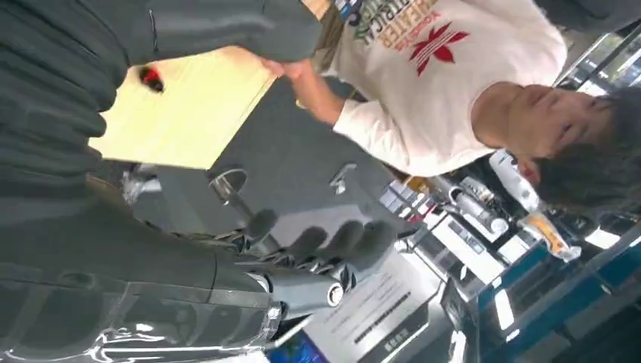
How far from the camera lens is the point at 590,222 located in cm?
154.6

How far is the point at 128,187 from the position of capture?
148.1 cm

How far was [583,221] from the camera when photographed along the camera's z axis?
155.3cm

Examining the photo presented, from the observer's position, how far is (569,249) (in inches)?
57.60

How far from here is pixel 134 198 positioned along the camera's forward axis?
1.524 m

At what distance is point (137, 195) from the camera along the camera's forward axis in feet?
4.981

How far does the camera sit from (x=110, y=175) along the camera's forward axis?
142.9cm

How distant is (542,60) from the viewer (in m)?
0.680
